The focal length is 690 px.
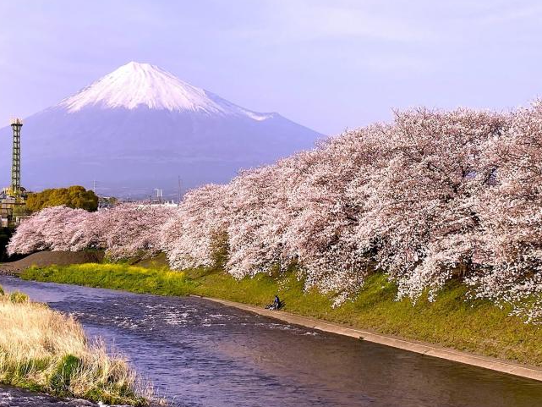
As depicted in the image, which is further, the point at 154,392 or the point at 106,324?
the point at 106,324

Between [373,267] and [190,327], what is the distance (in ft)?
37.9

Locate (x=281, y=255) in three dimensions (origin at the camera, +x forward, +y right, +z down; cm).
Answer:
(4850, 73, 370)

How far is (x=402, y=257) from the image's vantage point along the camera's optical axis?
36951 millimetres

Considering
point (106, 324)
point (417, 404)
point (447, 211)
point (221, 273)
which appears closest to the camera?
point (417, 404)

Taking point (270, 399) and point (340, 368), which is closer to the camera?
point (270, 399)

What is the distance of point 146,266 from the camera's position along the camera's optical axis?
72.2 m

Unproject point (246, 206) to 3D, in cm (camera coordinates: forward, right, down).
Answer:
(5564, -196, 28)

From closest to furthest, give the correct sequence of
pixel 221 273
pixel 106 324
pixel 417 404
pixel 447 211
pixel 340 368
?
pixel 417 404 < pixel 340 368 < pixel 447 211 < pixel 106 324 < pixel 221 273

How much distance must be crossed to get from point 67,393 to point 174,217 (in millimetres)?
48619

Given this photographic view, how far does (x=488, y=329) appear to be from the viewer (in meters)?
30.0

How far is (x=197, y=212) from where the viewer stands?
65.6 meters

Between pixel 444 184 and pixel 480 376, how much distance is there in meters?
12.4

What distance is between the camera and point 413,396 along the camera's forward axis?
23.6 m

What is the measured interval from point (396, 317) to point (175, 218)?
38.5 meters

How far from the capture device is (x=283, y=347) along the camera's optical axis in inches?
1295

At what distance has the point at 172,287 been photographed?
57.8 metres

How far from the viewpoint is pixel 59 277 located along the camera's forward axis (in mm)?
71894

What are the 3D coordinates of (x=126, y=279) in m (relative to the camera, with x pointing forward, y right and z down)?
(64.65, -13.36, 7.06)

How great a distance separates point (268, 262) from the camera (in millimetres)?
49876

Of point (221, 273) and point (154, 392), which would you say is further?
point (221, 273)

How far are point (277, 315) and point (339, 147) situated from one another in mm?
12365

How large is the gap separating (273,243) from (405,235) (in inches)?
513
